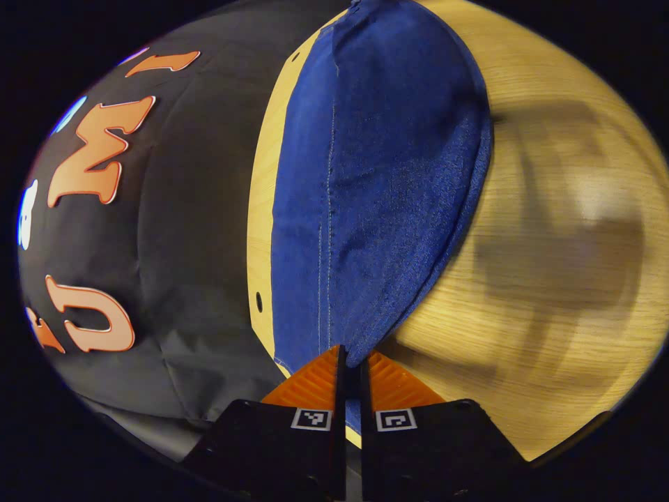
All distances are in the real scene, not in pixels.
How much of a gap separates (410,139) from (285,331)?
367 mm

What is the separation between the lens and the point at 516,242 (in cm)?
8.9

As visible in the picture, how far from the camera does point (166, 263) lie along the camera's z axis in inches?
21.12

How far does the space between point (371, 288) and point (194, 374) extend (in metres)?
0.759

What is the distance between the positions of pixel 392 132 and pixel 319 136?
13.3 centimetres

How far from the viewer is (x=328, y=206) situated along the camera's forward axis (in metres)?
0.232

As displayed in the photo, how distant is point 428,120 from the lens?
12.0 centimetres

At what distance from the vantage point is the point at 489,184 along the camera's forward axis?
0.099 metres

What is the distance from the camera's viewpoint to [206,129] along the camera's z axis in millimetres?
538

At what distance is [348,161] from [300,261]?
6.48 inches

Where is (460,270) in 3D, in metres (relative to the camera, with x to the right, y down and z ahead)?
(0.076, 0.014, 0.120)

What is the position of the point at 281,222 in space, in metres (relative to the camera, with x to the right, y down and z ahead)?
(-0.088, -0.053, 0.363)

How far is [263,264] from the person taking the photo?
51.8cm

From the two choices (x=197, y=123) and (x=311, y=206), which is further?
(x=197, y=123)

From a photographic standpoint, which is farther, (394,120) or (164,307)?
(164,307)

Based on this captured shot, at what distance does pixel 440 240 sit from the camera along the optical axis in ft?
0.402

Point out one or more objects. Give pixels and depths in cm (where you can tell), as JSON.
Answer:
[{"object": "black cloth wall", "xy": [184, 209], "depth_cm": 55.7}, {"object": "jeans", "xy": [379, 195], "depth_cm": 17.0}, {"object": "light wooden table", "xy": [553, 174]}]

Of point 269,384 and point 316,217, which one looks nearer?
point 316,217
